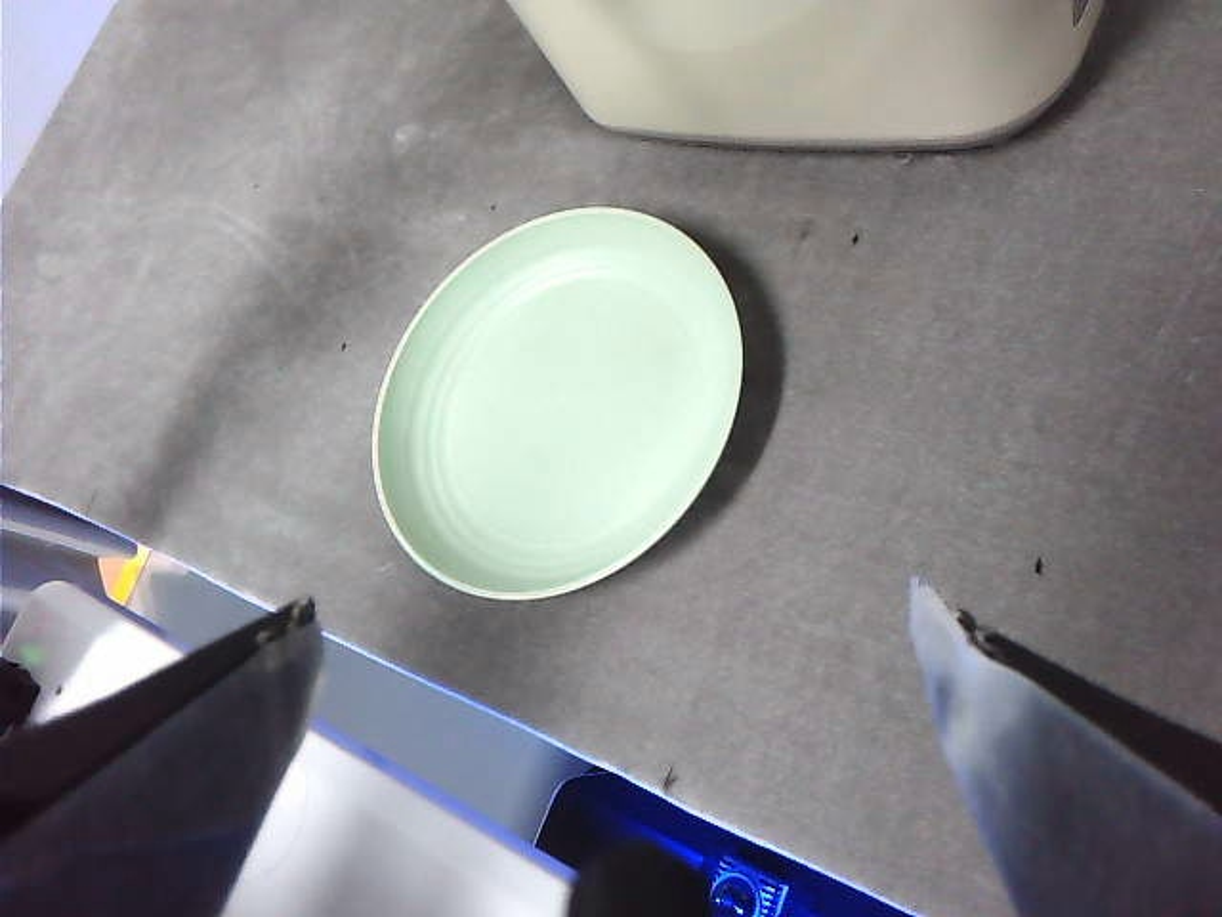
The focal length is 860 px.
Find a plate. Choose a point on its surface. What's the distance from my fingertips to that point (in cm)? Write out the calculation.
Where the fingertips would meet: pixel (625, 622), depth ≈ 13.4 cm
Plate: pixel (560, 404), depth ≈ 42.0 cm
Ahead = object depth - fingertip depth = 42.0 - 13.4 = 28.6 cm
Right of the fingertips ≈ -3.2 cm
Down from the fingertips ≈ -5.1 cm
Distance = √(ahead² + right² + down²) = √(28.6² + (-3.2)² + (-5.1)²) = 29.2 cm
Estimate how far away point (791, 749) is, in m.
0.329
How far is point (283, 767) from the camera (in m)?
0.117
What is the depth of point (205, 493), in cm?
51.8
